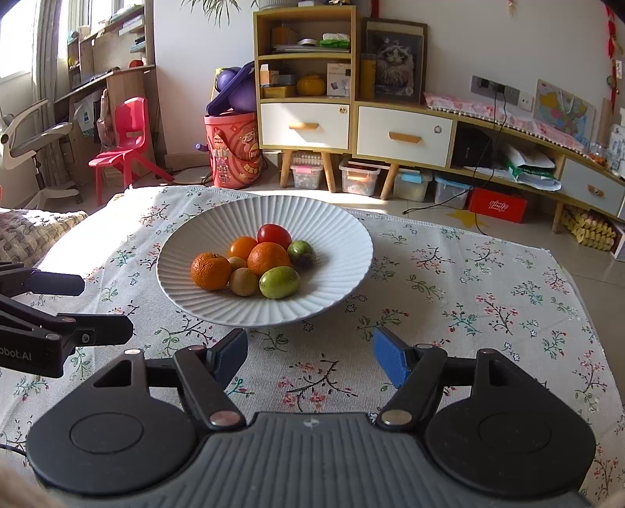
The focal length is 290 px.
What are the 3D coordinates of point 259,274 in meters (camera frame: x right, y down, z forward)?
(-0.045, 0.007, 0.254)

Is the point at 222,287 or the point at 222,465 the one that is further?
the point at 222,287

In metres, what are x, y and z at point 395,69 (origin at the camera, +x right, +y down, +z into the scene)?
(0.362, -0.833, 0.990)

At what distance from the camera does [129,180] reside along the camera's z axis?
1.097m

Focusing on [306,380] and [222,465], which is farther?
[306,380]

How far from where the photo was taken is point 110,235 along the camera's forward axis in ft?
1.157

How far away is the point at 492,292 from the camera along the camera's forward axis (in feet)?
0.912

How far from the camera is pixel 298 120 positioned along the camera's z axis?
102.1cm

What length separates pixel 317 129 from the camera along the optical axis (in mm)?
1029

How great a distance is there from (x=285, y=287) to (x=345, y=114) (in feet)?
3.101

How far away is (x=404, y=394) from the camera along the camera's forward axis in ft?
0.212

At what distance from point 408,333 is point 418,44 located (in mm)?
1237

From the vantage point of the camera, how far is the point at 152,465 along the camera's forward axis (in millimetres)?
37

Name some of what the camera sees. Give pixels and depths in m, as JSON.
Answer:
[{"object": "white bowl", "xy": [336, 291], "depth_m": 0.226}]

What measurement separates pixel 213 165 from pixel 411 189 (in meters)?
0.881

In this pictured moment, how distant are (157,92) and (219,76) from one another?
0.606m

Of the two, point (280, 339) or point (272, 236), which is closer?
point (280, 339)

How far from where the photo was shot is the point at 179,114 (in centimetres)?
137.2
